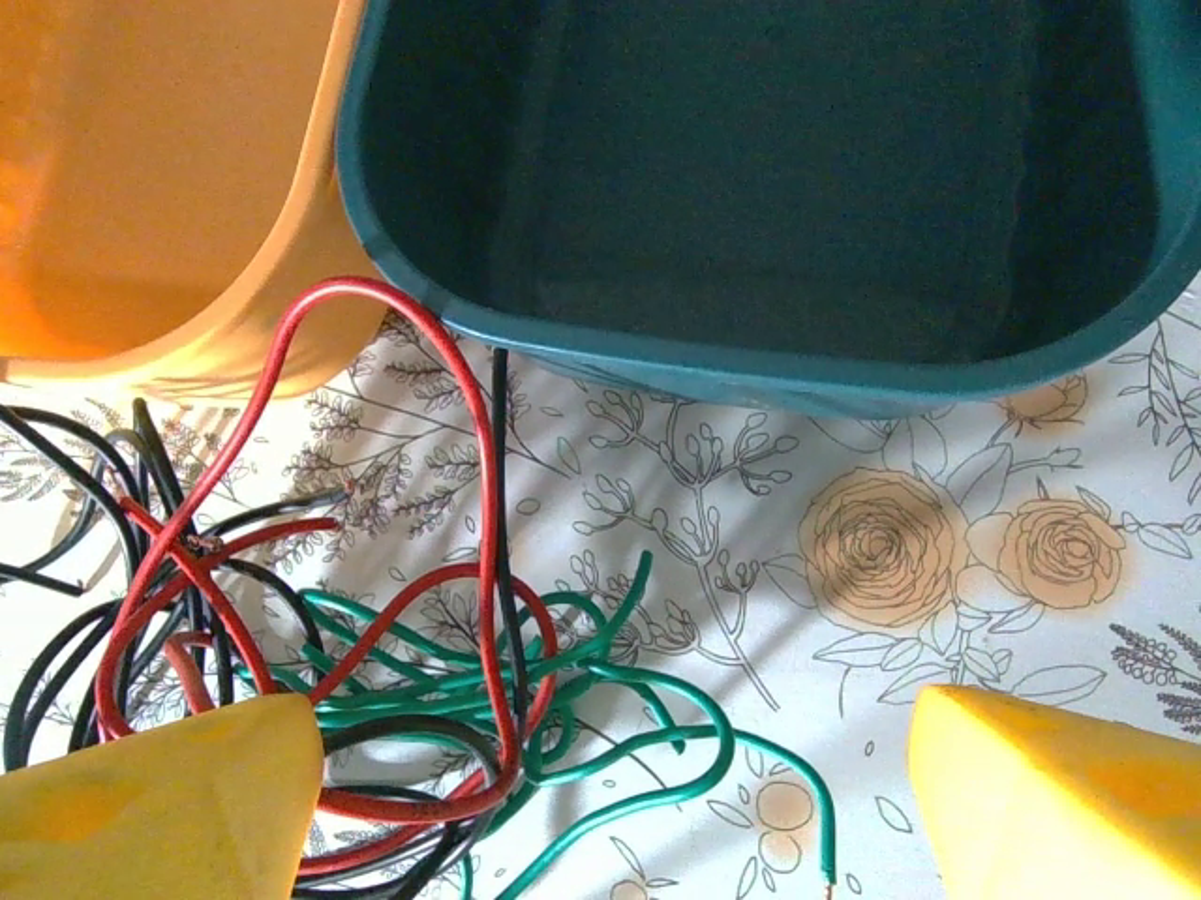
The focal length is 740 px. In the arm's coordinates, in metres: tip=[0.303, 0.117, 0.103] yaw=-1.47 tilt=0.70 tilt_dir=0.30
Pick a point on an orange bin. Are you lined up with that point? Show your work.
Orange bin: pixel (173, 201)
Spot straight below the gripper: (661, 691)
Offset right in the picture ≈ -0.151 m
Offset up in the picture ≈ 0.146 m
Picture right, in the arm's axes = (cos(yaw), sin(yaw)) = (cos(-1.47), sin(-1.47)) = (0.101, -0.995)
Picture up, in the arm's axes = (-sin(yaw), cos(yaw)) = (0.995, 0.101)
Move = offset right * picture right + offset up * picture up = -0.151 * (0.101, -0.995) + 0.146 * (0.995, 0.101) = (0.130, 0.165) m
Target = tip + move = (0.303, 0.117) + (0.130, 0.165) = (0.433, 0.282) m
Distance to move = sqrt(0.130^2 + 0.165^2) = 0.210 m
Lined up (within 0.02 m)? 0.210 >= 0.02, so no
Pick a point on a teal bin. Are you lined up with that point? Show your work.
Teal bin: pixel (849, 207)
Spot straight below the gripper: (661, 691)
Offset right in the picture ≈ 0.052 m
Offset up in the picture ≈ 0.120 m
Picture right, in the arm's axes = (cos(yaw), sin(yaw)) = (cos(-1.47), sin(-1.47)) = (0.101, -0.995)
Picture up, in the arm's axes = (-sin(yaw), cos(yaw)) = (0.995, 0.101)
Move = offset right * picture right + offset up * picture up = 0.052 * (0.101, -0.995) + 0.120 * (0.995, 0.101) = (0.125, -0.040) m
Target = tip + move = (0.303, 0.117) + (0.125, -0.040) = (0.428, 0.077) m
Distance to move = sqrt(0.125^2 + (-0.040)^2) = 0.131 m
Lined up (within 0.02 m)? 0.131 >= 0.02, so no
